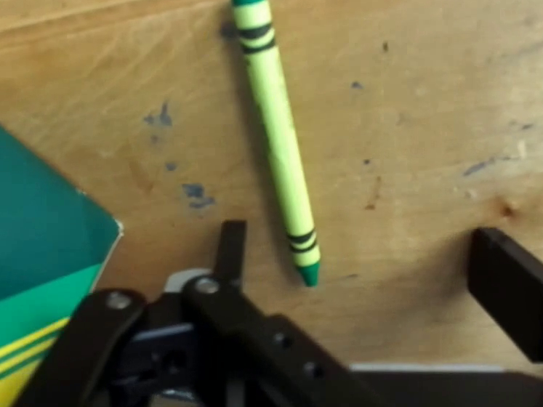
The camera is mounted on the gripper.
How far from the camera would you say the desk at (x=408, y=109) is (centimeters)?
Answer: 14.4 centimeters
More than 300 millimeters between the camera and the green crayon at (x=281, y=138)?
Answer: no
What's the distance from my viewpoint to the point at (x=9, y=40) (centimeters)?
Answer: 14.2 centimeters
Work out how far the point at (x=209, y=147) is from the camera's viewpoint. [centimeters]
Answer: 15.2 centimeters
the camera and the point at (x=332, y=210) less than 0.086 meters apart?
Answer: no
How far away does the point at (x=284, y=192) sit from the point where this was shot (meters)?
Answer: 0.150 meters
